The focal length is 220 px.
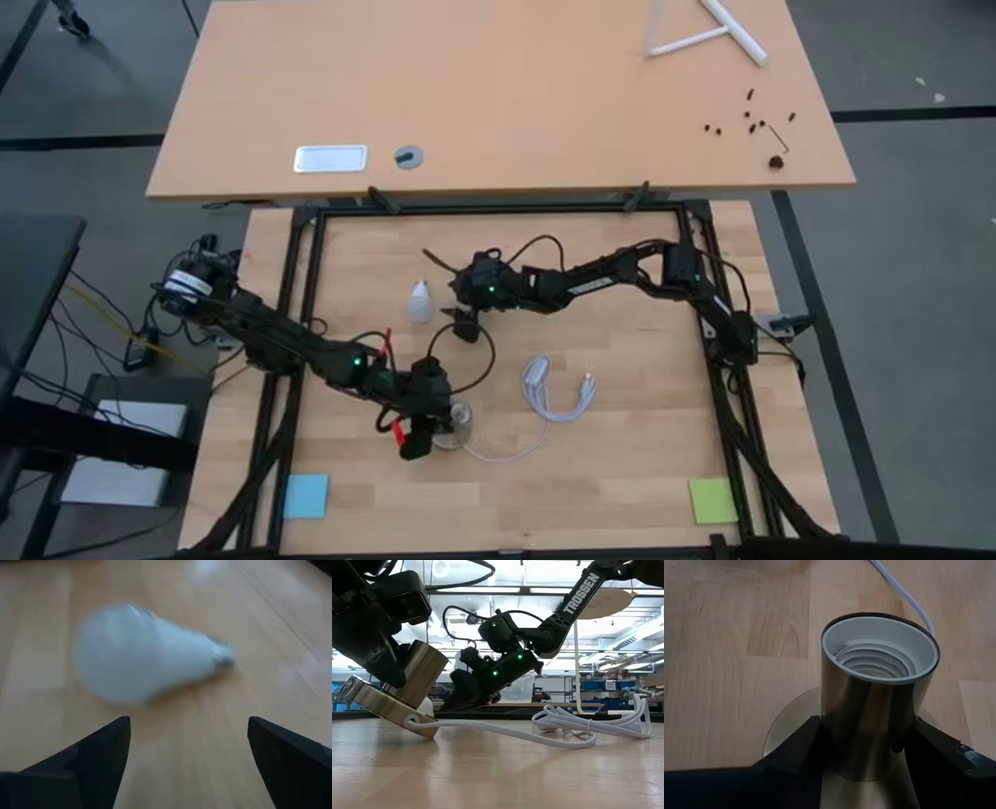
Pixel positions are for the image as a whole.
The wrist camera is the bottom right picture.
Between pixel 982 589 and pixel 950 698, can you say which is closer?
pixel 950 698

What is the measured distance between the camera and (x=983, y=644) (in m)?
0.204

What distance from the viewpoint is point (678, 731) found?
0.443ft

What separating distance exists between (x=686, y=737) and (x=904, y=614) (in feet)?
0.616

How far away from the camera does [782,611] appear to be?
0.574ft

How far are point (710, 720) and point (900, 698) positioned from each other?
0.392 feet

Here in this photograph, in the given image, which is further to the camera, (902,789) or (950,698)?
(950,698)

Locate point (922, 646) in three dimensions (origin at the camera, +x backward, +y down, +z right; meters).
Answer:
(-0.082, -0.014, 0.035)

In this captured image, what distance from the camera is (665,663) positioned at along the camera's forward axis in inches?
5.77

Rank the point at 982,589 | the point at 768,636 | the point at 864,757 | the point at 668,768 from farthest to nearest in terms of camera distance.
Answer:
1. the point at 982,589
2. the point at 768,636
3. the point at 668,768
4. the point at 864,757

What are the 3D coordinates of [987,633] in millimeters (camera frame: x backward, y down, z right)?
(-210, -51, 155)

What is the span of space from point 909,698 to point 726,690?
0.120 meters

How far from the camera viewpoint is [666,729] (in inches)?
5.29

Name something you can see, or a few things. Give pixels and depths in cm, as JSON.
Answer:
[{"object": "brass-coloured socket", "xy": [873, 698], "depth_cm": 7.0}]

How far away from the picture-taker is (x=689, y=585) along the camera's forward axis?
0.550 ft

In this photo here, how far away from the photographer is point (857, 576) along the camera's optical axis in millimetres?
201

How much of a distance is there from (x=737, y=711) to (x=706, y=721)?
0.018 metres

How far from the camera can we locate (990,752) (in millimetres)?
168
